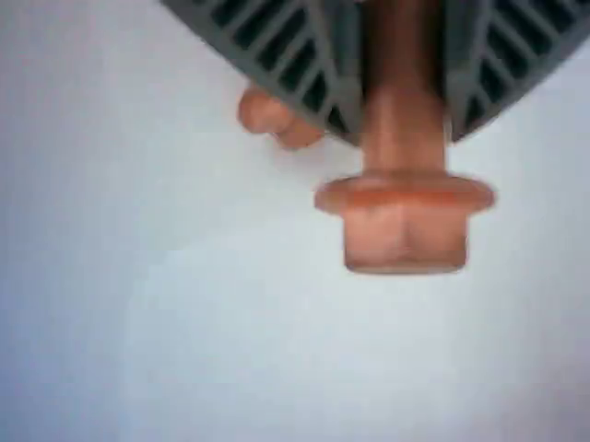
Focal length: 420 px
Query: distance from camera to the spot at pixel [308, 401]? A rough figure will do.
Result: Around 0.19 m.
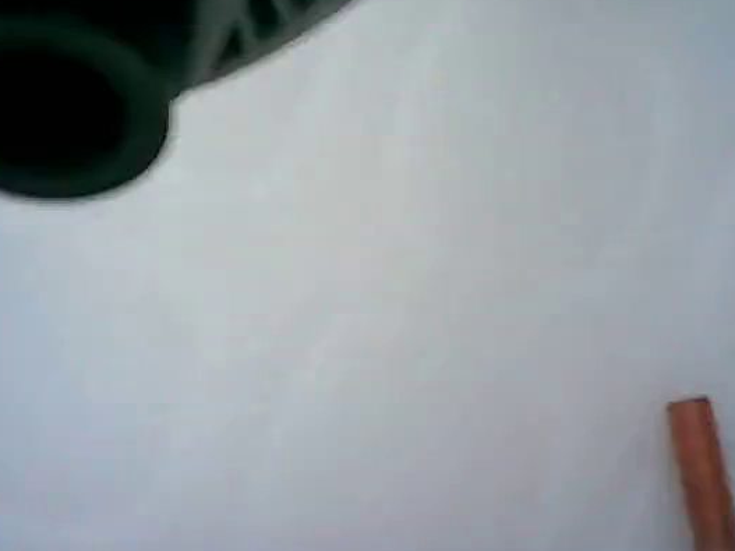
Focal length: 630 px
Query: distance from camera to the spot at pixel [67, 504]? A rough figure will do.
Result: Around 0.27 m.
